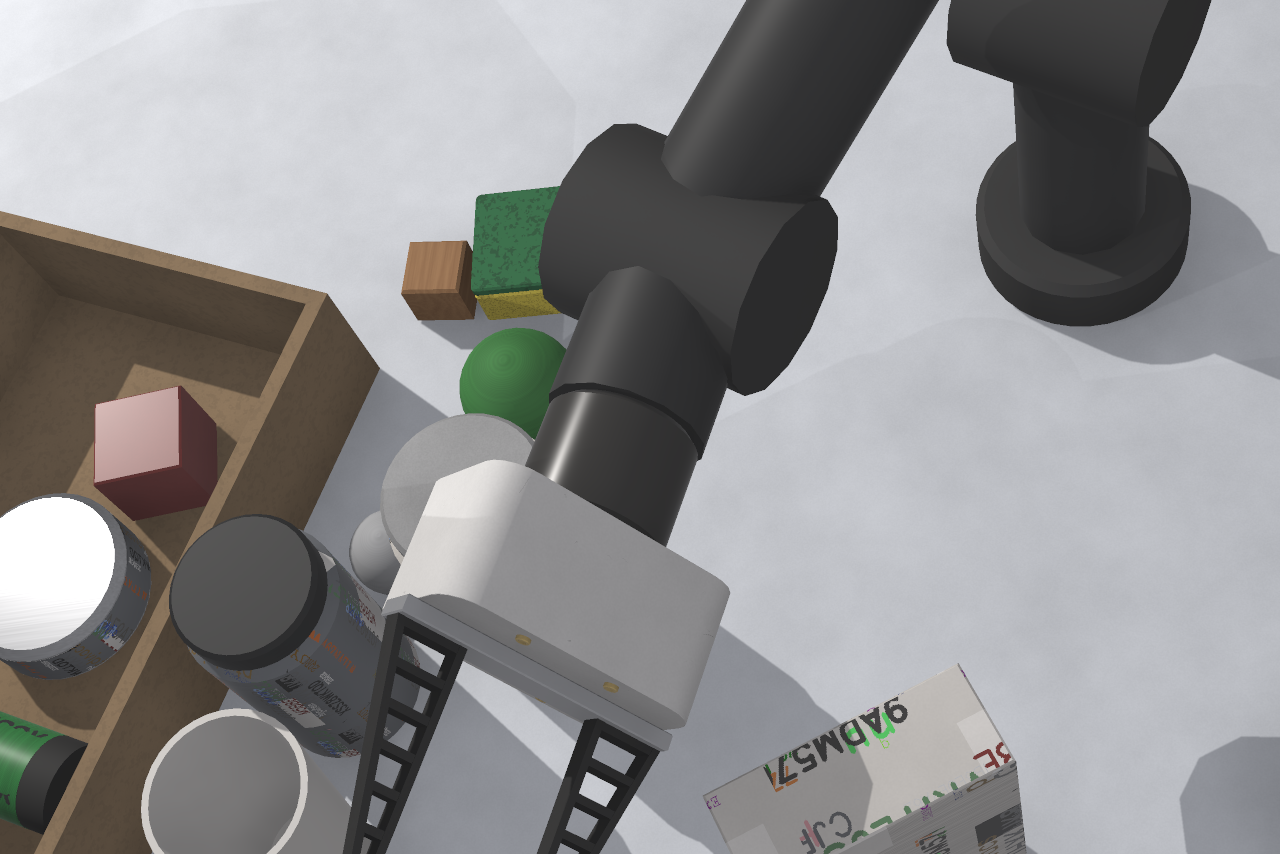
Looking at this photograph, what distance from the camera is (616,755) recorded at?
826 mm

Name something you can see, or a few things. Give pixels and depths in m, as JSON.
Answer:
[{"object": "cube", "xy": [439, 281], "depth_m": 0.920}, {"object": "can", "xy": [68, 586], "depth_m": 0.878}]

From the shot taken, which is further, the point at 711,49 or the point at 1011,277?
the point at 711,49

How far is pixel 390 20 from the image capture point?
3.412ft

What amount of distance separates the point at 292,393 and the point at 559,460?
29.4 centimetres

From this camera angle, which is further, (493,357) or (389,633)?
(493,357)

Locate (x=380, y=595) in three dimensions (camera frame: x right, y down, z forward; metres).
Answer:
(-0.122, 0.079, 0.885)

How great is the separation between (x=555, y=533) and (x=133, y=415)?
388mm

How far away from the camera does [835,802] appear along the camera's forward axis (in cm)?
59.9

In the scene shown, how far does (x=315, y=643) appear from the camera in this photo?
75.4cm

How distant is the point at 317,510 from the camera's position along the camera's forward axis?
0.912m

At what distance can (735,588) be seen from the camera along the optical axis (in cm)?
84.9

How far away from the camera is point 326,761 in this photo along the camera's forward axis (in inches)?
33.61

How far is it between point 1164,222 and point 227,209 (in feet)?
1.585

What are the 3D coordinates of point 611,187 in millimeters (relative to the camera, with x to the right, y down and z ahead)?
(-10, -82, 644)

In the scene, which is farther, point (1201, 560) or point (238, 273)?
point (238, 273)

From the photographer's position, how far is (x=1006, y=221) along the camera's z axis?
863 mm

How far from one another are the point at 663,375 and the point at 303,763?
23.9 cm
